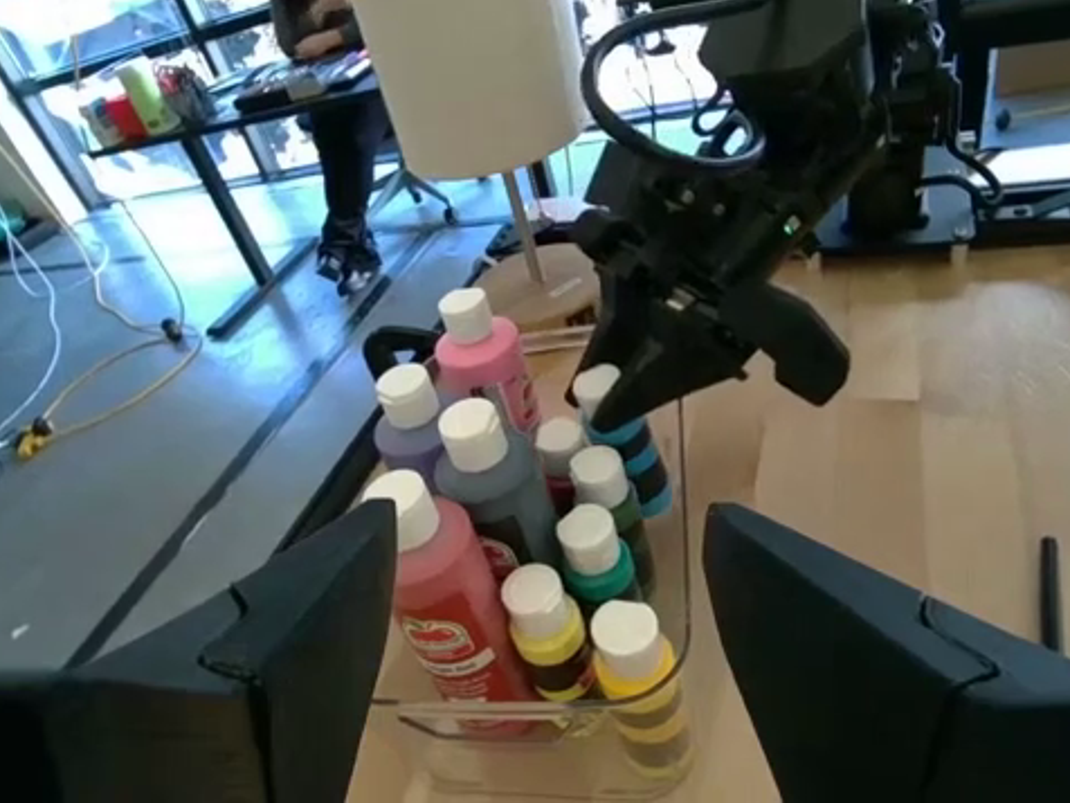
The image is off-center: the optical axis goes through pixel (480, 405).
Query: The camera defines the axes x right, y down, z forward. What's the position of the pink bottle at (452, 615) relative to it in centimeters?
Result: (-1.2, 9.0, 31.2)
